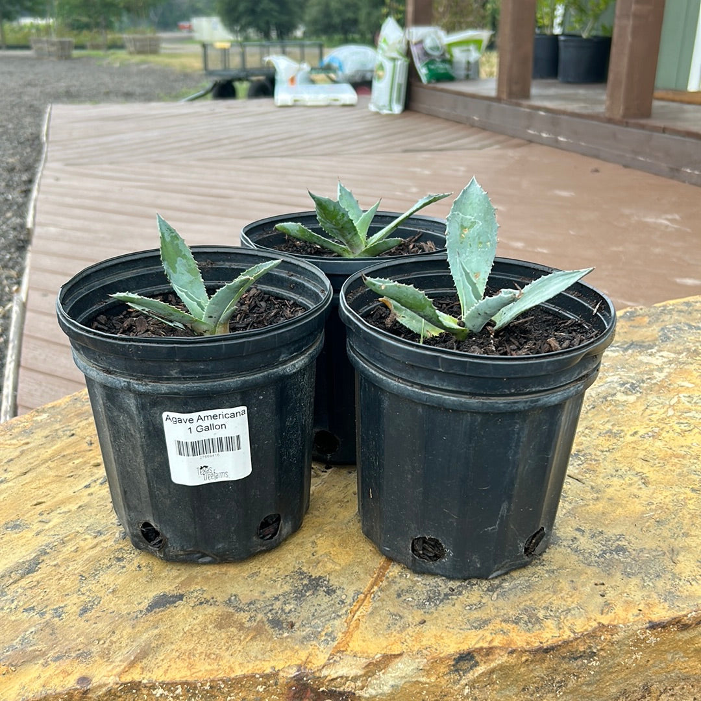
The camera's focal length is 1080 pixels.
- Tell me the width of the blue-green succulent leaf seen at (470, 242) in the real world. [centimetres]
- 3.2 centimetres
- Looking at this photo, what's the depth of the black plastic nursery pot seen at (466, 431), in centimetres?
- 61.4 centimetres
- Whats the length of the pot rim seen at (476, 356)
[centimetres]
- 15.5 centimetres
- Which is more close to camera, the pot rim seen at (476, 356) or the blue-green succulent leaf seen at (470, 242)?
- the pot rim
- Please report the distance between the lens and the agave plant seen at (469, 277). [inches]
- 26.7 inches
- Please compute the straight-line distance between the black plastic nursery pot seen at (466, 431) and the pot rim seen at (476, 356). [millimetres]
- 50 millimetres
